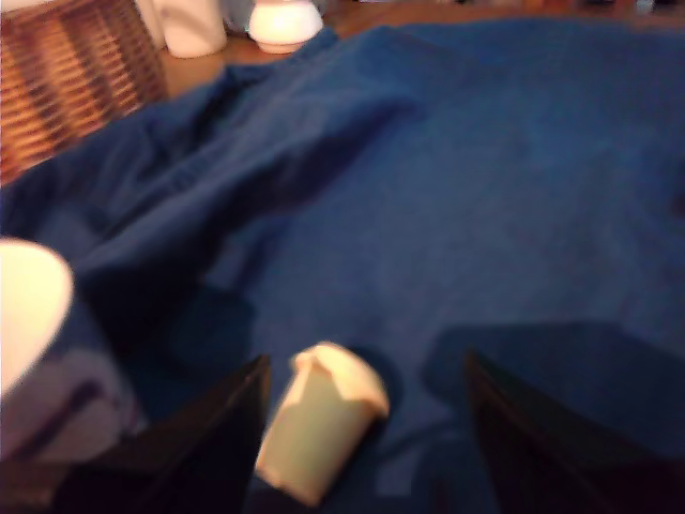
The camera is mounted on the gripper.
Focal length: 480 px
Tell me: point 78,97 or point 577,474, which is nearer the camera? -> Point 577,474
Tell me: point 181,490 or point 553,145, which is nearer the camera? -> Point 181,490
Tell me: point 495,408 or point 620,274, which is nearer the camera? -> Point 495,408
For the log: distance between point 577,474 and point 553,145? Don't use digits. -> Twenty-six centimetres
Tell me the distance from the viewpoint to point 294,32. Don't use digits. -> Fifty-two centimetres
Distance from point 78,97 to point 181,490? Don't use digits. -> Twenty-nine centimetres
